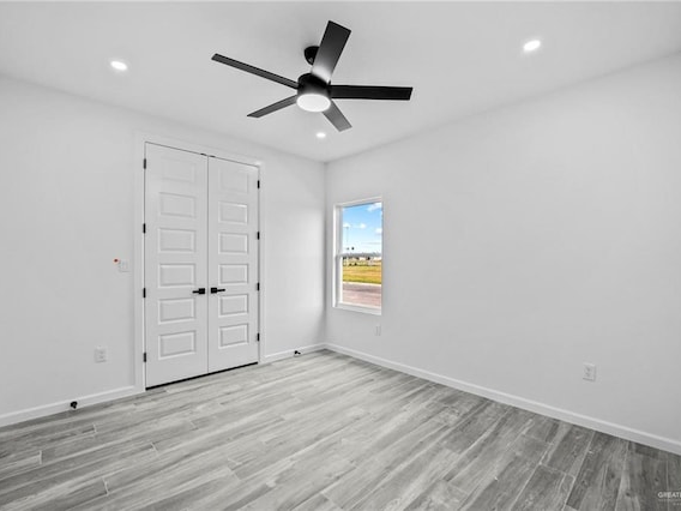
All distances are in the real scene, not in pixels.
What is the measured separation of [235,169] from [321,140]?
3.67 ft

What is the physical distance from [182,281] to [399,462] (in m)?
2.79

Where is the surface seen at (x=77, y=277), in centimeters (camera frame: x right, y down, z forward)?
(-238, 20, 302)

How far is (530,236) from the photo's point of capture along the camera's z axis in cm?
296

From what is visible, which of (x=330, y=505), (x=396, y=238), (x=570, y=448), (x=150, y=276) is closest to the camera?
(x=330, y=505)

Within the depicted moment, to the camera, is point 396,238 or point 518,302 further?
point 396,238

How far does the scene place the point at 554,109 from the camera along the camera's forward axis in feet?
9.26

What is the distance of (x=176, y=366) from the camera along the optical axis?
3.61 metres

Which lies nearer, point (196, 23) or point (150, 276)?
point (196, 23)

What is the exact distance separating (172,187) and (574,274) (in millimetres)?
3937

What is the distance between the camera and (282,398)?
10.6 ft

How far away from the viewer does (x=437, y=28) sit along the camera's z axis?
6.91 feet

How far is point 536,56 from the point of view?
2374mm

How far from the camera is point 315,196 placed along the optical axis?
4944 mm

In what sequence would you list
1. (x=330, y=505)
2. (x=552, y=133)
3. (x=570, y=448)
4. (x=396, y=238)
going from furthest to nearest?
(x=396, y=238) → (x=552, y=133) → (x=570, y=448) → (x=330, y=505)

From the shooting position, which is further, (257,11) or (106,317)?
(106,317)

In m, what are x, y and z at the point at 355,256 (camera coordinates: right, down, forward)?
(0.22, 0.01, 4.77)

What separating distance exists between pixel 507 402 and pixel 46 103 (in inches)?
193

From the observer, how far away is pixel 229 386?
3509 millimetres

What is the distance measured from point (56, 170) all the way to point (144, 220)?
77 cm

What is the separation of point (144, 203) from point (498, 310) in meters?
3.66

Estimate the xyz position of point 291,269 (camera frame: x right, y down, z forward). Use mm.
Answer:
(-679, 193, 4658)

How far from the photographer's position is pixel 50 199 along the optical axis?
2.89 meters
